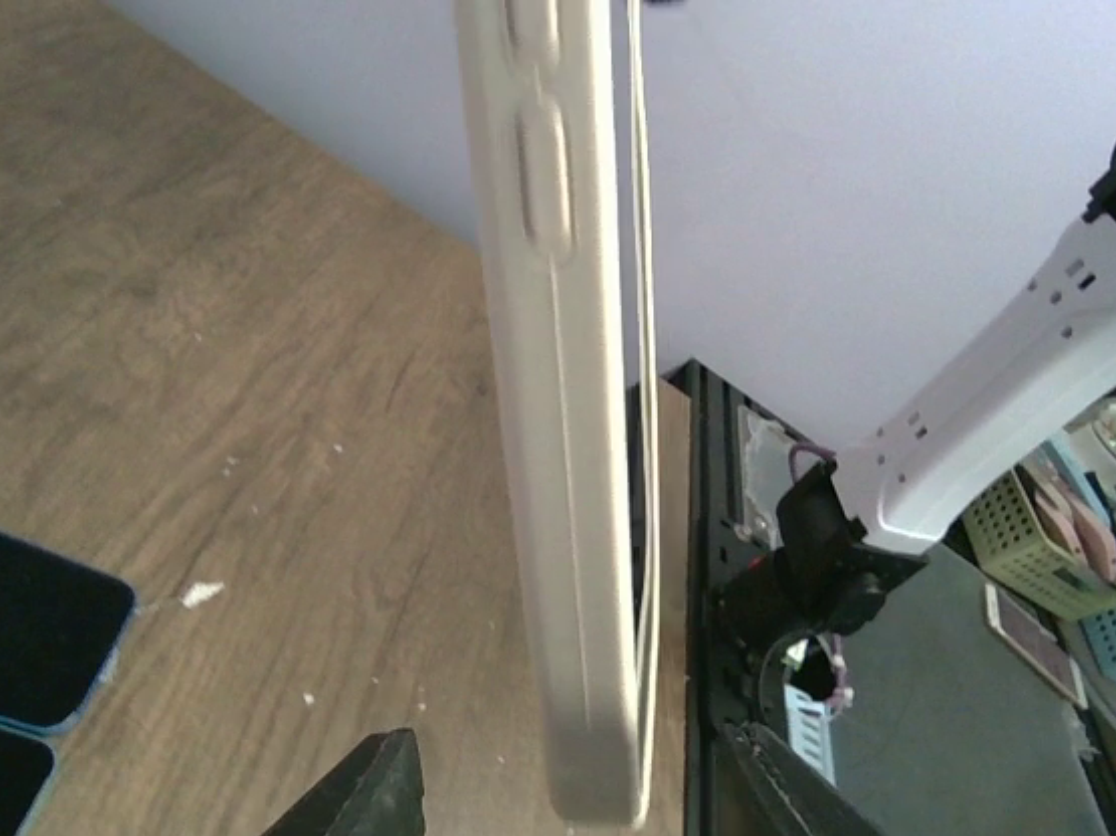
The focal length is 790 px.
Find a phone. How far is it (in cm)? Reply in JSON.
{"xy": [1022, 632], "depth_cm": 85.9}
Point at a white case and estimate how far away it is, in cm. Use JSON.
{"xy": [535, 59], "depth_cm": 6.7}
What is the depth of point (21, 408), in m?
0.364
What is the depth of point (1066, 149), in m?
0.622
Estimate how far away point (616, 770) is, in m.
0.100
